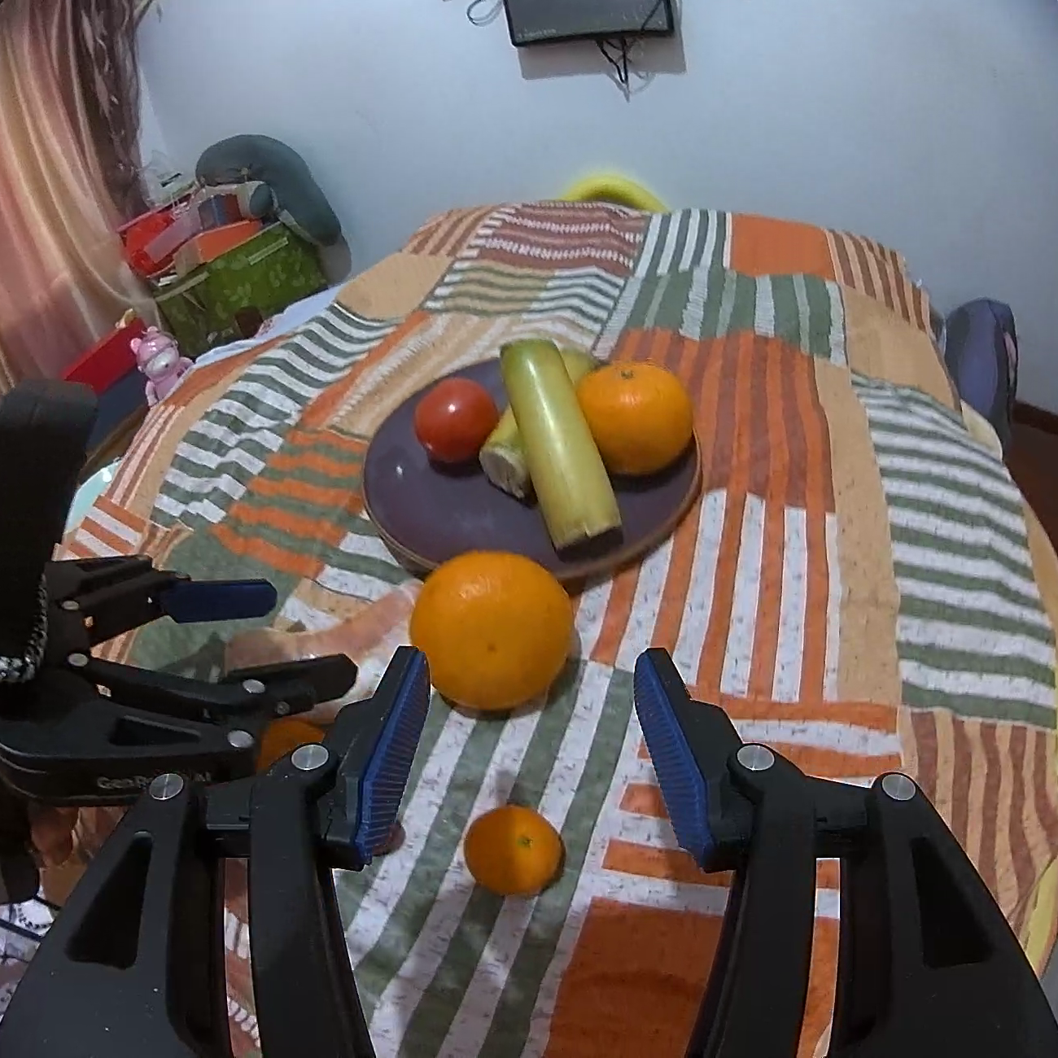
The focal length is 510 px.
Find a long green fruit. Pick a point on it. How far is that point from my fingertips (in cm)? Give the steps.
Where the fingertips would meet: pixel (533, 678), depth ≈ 12.9 cm
Long green fruit: pixel (557, 447), depth ≈ 22.8 cm
Forward = object depth - fingertip depth = 22.8 - 12.9 = 9.9 cm
Right of the fingertips ≈ 1.2 cm
Down from the fingertips ≈ -7.9 cm
Distance = √(forward² + right² + down²) = √(9.9² + 1.2² + (-7.9)²) = 12.7 cm
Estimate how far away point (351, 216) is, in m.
1.32
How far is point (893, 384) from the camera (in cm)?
32.0
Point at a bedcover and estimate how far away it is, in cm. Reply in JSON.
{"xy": [828, 455], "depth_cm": 26.4}
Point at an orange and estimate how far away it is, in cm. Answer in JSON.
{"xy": [635, 414], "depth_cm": 24.1}
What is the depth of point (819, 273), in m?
0.39
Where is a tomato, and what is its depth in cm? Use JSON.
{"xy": [456, 418], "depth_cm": 27.1}
